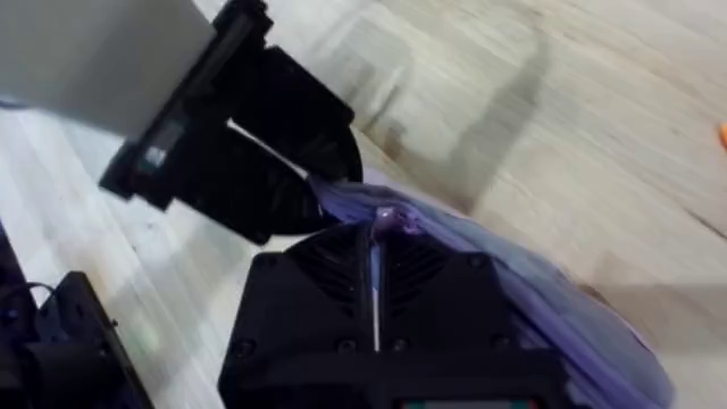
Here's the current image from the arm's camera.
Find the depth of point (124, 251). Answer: roughly 0.402 meters
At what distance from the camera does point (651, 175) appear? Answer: roughly 0.248 meters
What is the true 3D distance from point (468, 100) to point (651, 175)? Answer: roughly 0.125 meters
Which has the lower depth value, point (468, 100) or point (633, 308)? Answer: point (633, 308)
